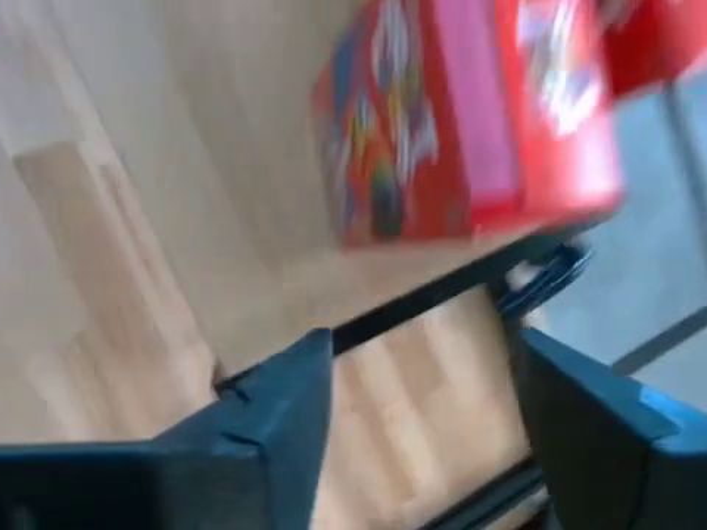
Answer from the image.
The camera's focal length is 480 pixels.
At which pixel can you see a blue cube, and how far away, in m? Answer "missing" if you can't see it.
missing
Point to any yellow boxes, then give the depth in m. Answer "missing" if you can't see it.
missing
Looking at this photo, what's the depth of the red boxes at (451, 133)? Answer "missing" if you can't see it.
roughly 0.110 m
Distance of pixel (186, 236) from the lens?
roughly 0.201 m
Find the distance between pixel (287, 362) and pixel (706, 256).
roughly 1.969 m
